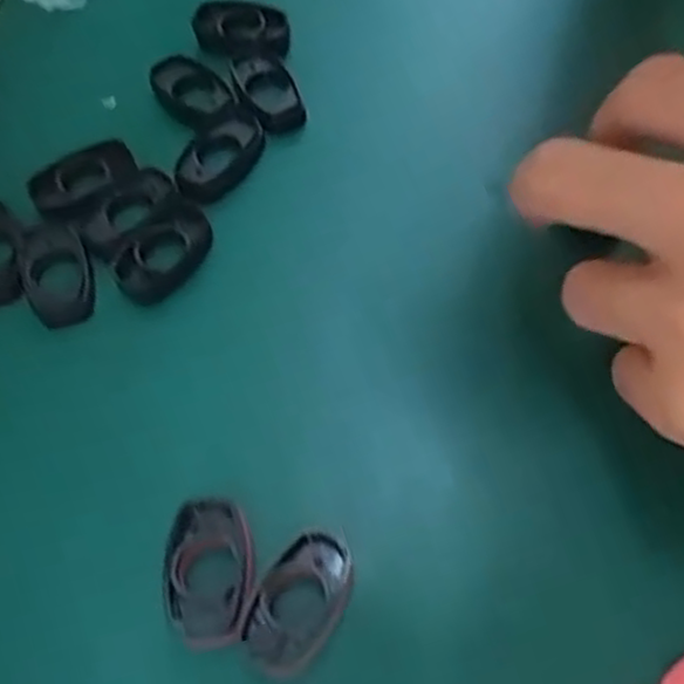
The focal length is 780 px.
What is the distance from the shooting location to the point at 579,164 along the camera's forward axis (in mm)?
160

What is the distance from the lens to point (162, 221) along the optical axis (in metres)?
0.231

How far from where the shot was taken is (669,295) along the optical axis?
0.489ft

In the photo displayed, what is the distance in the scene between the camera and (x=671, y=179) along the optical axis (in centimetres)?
15.1

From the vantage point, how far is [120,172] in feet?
0.785

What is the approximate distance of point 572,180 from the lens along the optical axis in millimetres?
160

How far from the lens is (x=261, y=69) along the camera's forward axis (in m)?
0.261
